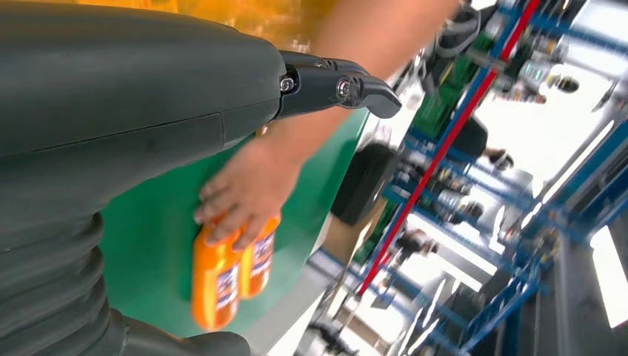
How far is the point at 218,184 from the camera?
1.471ft

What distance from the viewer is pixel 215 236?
18.76 inches
